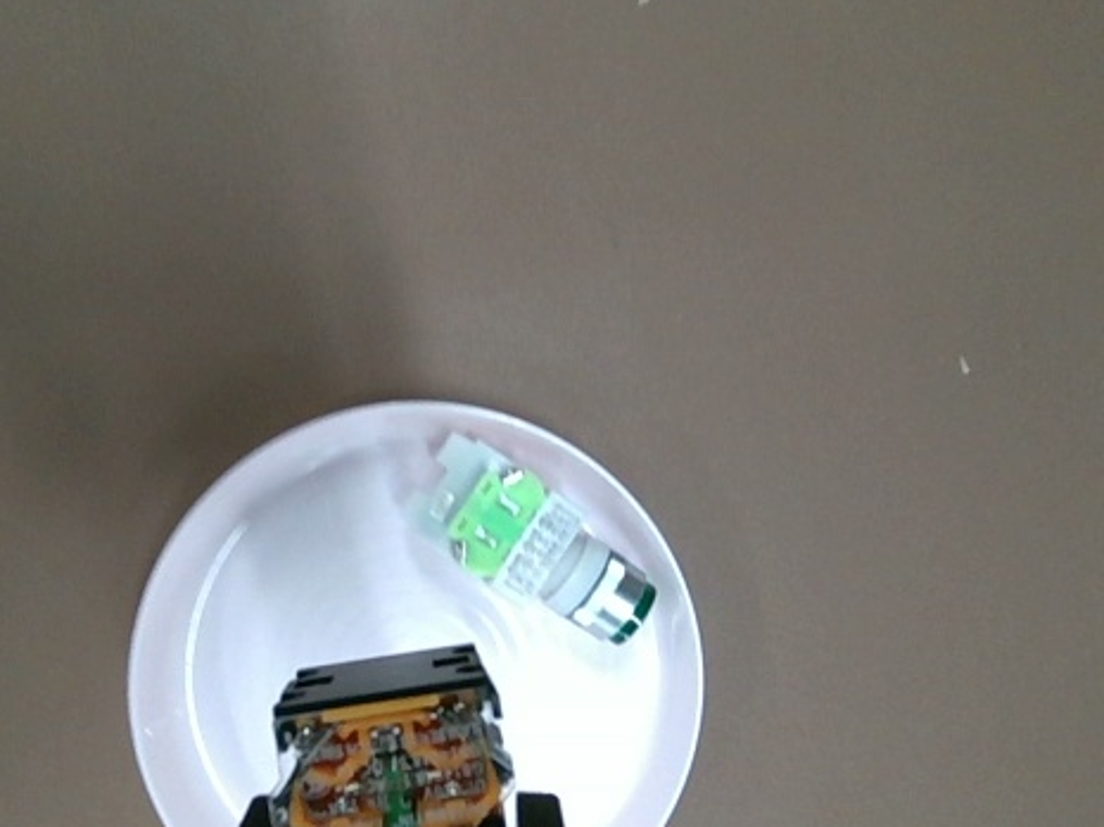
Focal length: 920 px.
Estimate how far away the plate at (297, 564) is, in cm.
30.0
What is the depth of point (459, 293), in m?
0.31
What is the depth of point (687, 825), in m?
0.32
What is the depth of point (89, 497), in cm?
30.3
